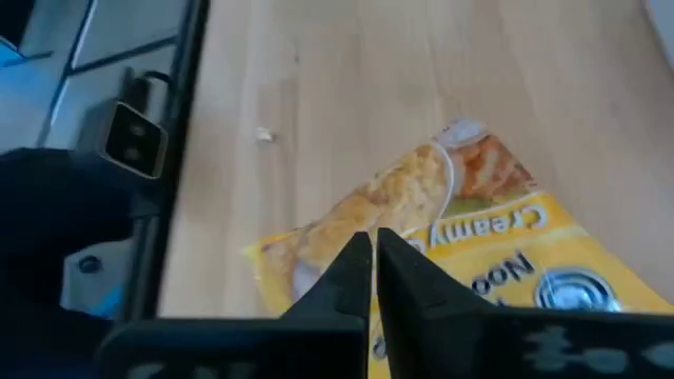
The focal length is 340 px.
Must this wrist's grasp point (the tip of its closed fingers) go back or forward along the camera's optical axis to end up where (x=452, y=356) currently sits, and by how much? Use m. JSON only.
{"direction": "back", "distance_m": 0.061}

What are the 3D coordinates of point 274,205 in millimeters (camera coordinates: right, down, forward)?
(-39, 10, 216)

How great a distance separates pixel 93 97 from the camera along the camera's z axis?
5.546 ft

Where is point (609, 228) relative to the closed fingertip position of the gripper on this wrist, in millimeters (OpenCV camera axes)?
(114, 0, 45)

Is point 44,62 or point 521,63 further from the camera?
point 44,62

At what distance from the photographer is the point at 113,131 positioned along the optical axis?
211mm

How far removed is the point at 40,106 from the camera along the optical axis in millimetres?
1815

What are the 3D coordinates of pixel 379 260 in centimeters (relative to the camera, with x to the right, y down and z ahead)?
(1.1, 1.8, 8.7)

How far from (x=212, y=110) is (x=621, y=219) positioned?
267mm

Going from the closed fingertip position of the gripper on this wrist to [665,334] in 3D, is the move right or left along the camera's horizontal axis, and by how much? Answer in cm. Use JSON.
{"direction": "right", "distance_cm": 2.3}

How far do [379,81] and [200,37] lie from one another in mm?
193

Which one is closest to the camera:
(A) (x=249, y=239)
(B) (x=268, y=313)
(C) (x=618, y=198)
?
(C) (x=618, y=198)

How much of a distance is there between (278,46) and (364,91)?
9.2 centimetres

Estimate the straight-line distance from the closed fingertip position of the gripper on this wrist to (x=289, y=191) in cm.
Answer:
11.6

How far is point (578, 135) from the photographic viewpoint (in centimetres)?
17.4

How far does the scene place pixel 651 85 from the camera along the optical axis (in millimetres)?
172

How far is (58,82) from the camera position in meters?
1.85

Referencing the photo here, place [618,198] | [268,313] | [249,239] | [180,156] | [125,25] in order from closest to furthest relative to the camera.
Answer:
[618,198], [268,313], [249,239], [180,156], [125,25]

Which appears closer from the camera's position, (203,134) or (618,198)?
(618,198)

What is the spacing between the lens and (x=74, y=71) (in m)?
1.85

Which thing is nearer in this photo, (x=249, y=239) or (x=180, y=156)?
(x=249, y=239)

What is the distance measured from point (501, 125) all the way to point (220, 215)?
181 millimetres

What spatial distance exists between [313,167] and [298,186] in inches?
0.60

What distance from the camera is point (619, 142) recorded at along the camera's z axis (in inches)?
6.55

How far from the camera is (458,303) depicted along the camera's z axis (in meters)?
0.06

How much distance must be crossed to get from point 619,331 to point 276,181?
0.20 meters

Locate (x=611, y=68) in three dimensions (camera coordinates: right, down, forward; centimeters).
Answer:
(14.8, -6.5, 18.1)
